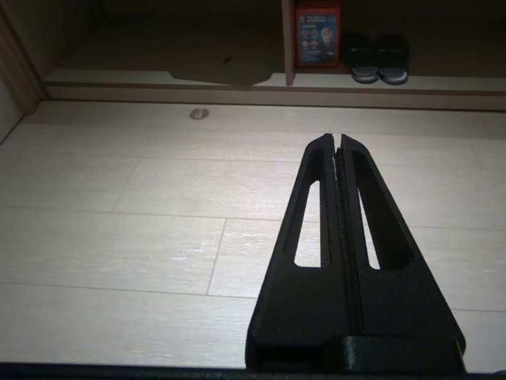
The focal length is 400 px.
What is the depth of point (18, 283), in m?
0.830
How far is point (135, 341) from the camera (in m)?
0.740
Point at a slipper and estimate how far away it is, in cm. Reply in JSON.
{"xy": [393, 52], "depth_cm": 126.7}
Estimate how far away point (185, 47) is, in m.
1.380
